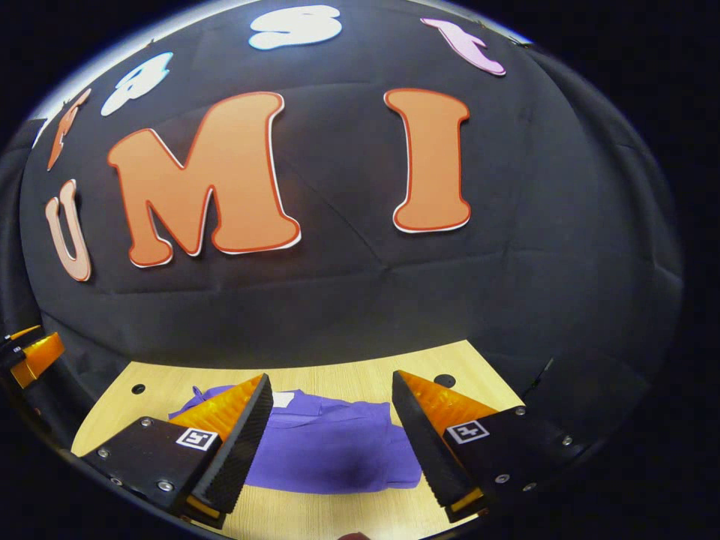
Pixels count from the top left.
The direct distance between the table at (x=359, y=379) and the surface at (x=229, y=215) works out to 0.499 m.
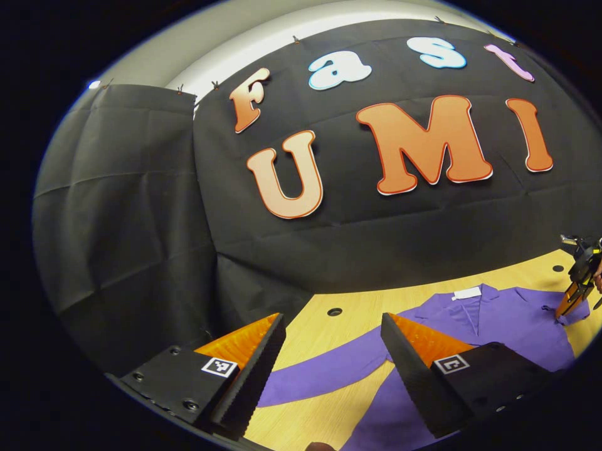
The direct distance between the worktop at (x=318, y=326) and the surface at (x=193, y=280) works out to 0.567 m.
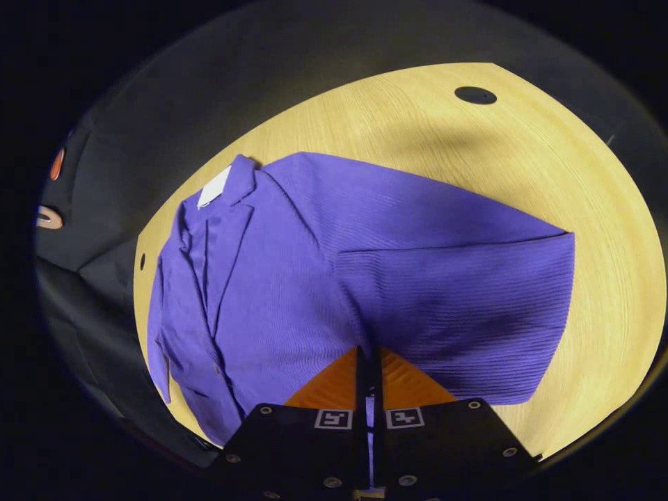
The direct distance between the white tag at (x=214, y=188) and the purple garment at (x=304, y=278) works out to 0.243 m.
